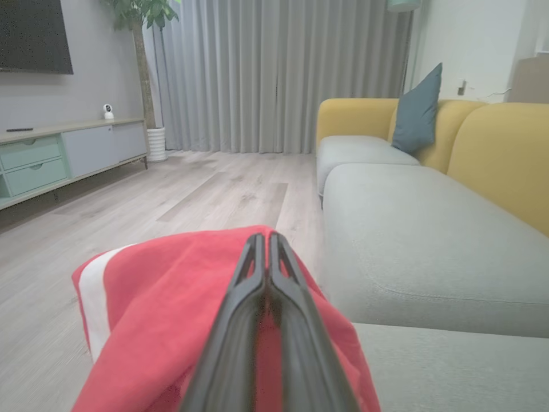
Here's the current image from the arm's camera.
(1) What's the as-the-crow-flies distance from the blue pillow at [416, 109] to the low cabinet at [24, 166]?
Solution: Around 235 centimetres.
(2) What's the as-the-crow-flies distance from the spot at pixel [35, 159] to the spot at pixel [315, 78]?
Solution: Around 295 centimetres.
(3) What's the as-the-crow-flies distance from the spot at pixel [519, 155] to the spot at pixel [314, 194]?
Solution: Around 130 centimetres.
(4) What's the as-the-crow-flies distance from the spot at pixel [531, 381] to the spot at pixel [370, 94]?
Solution: Around 358 centimetres.
(5) Farther one, the low cabinet at [24, 166] or the spot at pixel [315, 78]?
Solution: The spot at pixel [315, 78].
(6) Tell me the distance from the camera to the spot at pixel [531, 381].
Solution: Around 31 centimetres.
